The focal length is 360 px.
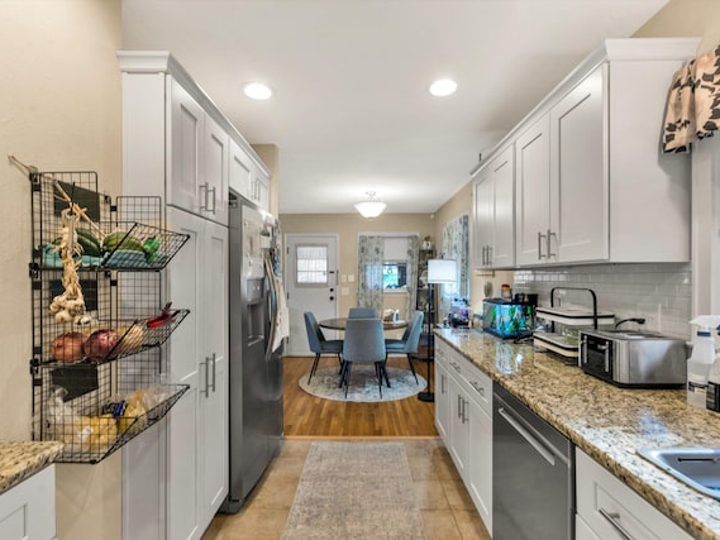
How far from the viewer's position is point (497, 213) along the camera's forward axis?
2.57m

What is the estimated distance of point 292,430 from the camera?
3.14 meters

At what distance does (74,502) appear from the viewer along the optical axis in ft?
3.76

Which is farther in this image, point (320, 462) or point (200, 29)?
point (320, 462)

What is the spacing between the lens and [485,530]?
6.40 feet

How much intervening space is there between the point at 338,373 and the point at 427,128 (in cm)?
347

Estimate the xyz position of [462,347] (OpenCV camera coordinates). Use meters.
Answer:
(0.65, 0.49, 2.26)

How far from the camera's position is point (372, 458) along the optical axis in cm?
267

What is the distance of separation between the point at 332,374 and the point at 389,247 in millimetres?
2580

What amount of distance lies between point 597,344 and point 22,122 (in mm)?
2195

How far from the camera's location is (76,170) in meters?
1.21

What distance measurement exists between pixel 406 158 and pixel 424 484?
2.74 metres

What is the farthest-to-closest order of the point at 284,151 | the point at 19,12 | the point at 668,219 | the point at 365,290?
1. the point at 365,290
2. the point at 284,151
3. the point at 668,219
4. the point at 19,12

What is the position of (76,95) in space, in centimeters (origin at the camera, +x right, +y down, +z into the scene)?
(-97, -60, 121)

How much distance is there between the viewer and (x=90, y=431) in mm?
1053

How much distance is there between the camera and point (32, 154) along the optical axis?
1046 mm

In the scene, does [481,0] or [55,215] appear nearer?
[55,215]

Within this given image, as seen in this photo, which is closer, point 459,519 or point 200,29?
point 200,29

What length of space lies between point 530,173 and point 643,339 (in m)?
1.05

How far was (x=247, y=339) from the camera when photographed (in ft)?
6.87

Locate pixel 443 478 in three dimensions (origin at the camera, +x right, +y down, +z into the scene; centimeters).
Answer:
(56, 141, 241)

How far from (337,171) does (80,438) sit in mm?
3287

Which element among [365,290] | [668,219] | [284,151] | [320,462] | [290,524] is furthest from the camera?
[365,290]
